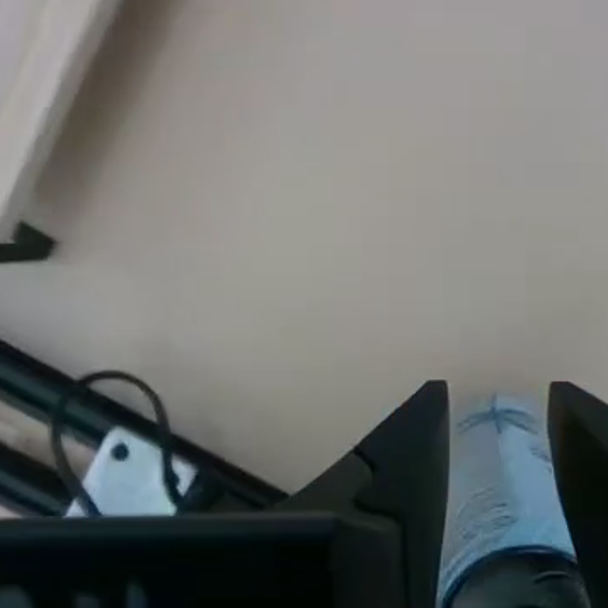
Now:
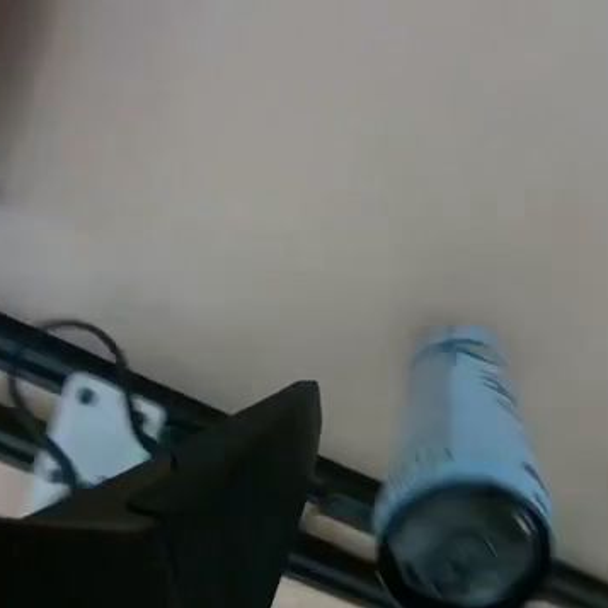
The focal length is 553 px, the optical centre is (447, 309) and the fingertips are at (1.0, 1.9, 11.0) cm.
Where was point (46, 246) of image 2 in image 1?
[100, 300]
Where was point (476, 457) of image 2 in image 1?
[535, 526]
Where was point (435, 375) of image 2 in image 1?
[486, 442]
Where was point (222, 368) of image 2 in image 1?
[255, 424]
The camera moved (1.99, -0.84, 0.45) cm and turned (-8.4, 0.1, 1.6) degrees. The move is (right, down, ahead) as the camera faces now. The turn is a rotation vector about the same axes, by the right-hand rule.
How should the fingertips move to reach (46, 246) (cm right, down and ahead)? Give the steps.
In image 1: (100, 300)
Lens distortion: small
With the camera's turn undone = (100, 300) rotated by (8.4, -0.1, -1.6) degrees = (93, 228)
Parallax in x = 93 - 46 = 47 px
Pixels from centre = 93 - 447 = -354 px
Depth = (focal length * move right - pixels from centre * move ahead) / parallax = (553 * 1.99 - (-354) * 0.45) / 47 = (1100.47 - (-159.3)) / 47 = 1259.77 / 47 = 26.8 cm
Right of the camera: about -19.7 cm
Down from the camera: about -3.1 cm
From the fingertips = (right, down, depth) - fingertips = (-19.7, -3.1, 26.8) - (1.0, 1.9, 11.0) = (-20.7, -5.0, 15.8) cm
Between the fingers? no
